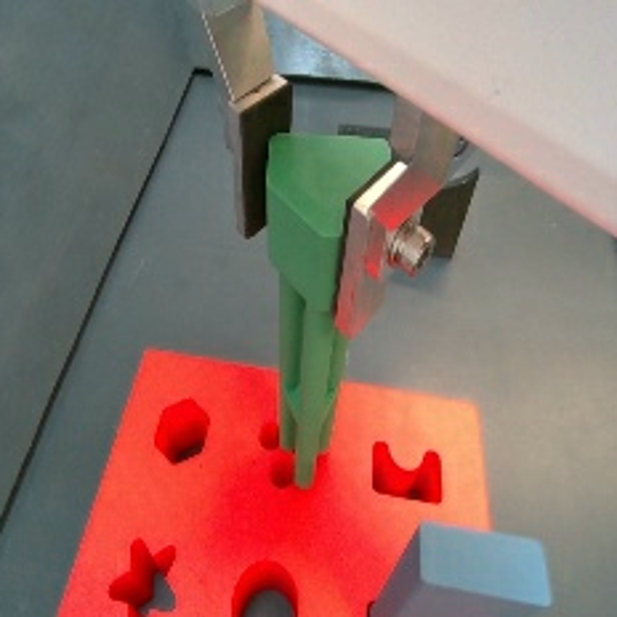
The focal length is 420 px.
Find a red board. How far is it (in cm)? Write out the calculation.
Location: (230, 511)
Endpoints: (91, 515), (488, 515)
Size in the image = 488 − 91 = 397 px
Physical size ≈ 23.1 cm
Depth = focal length × physical size ÷ size in the image = 420 × 23.1 ÷ 397 = 24.4 cm
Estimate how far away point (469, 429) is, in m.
0.266
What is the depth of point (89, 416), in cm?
33.0
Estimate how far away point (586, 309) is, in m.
0.373
